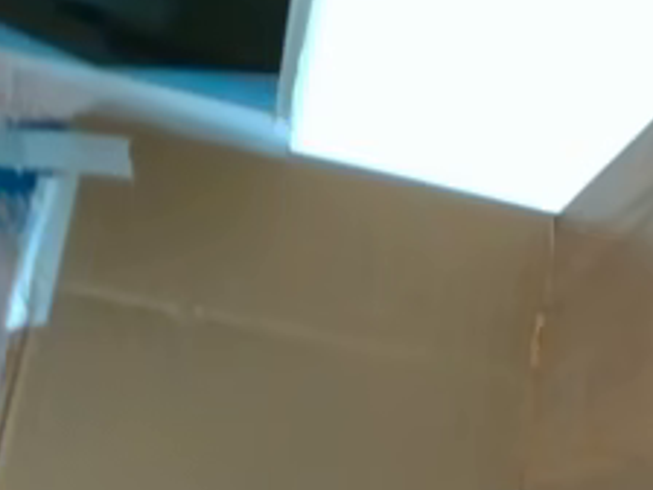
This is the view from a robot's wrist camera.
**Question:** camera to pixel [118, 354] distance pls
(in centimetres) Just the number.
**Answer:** 109.6

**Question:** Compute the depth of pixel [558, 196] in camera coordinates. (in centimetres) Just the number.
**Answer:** 115.9

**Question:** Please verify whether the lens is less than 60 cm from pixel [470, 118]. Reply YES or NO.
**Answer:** NO

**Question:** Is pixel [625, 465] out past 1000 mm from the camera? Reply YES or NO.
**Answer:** NO

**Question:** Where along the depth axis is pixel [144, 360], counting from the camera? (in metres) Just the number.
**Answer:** 1.096

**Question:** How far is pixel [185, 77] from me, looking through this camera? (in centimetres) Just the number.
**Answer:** 121.2

